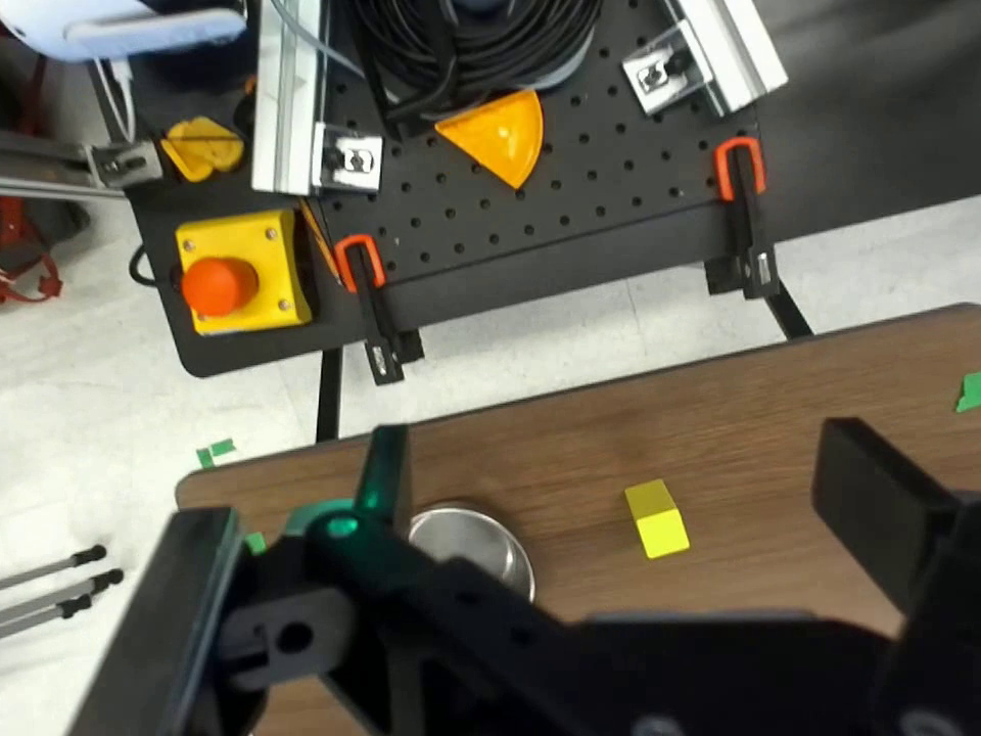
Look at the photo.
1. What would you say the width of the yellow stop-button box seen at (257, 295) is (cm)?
7.3 cm
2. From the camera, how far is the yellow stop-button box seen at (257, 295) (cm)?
50.2 cm
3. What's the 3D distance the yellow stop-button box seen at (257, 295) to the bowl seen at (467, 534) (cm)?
24.2 cm
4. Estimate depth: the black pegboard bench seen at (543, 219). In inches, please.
20.4 in
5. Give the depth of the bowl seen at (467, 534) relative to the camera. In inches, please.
23.1 in
